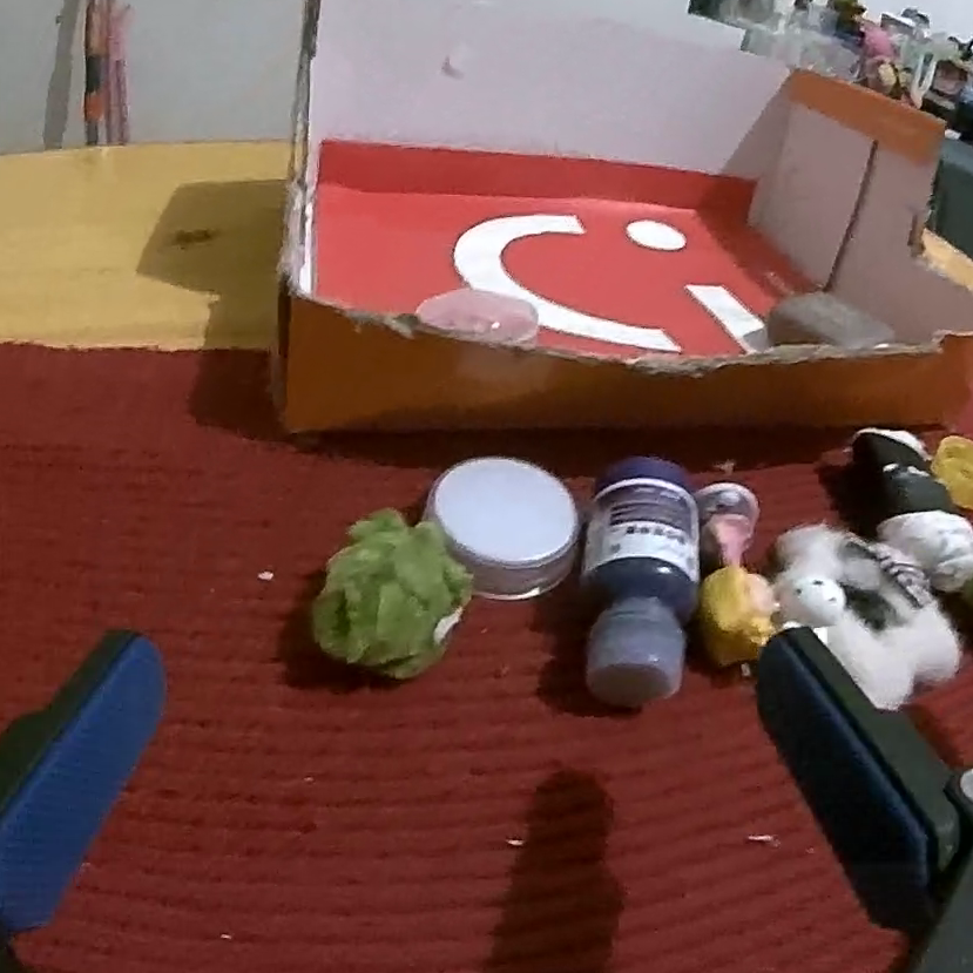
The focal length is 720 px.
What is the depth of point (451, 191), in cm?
38.5
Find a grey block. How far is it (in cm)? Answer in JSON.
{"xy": [829, 324], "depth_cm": 26.7}
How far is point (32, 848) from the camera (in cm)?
6.1
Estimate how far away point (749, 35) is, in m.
1.390
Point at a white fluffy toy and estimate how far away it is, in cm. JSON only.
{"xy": [869, 605], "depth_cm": 16.7}
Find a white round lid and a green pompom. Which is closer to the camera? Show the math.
White round lid: pixel (504, 541), depth ≈ 17.5 cm
Green pompom: pixel (391, 613), depth ≈ 14.3 cm
Compare the depths: 14.3 < 17.5
Closer: green pompom
